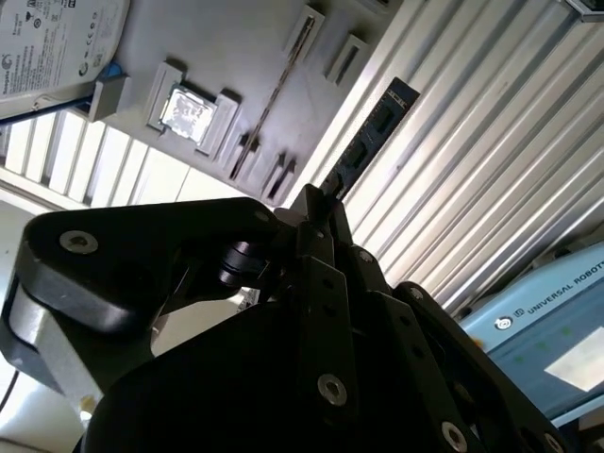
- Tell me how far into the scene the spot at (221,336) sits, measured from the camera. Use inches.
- 2.9 inches.
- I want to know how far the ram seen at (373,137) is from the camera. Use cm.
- 13.5 centimetres.
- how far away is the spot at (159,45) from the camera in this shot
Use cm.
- 28.1 centimetres.
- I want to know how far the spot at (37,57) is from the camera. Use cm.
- 20.2 centimetres.
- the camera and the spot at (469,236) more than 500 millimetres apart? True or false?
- False.
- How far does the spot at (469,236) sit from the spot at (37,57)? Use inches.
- 14.3 inches.
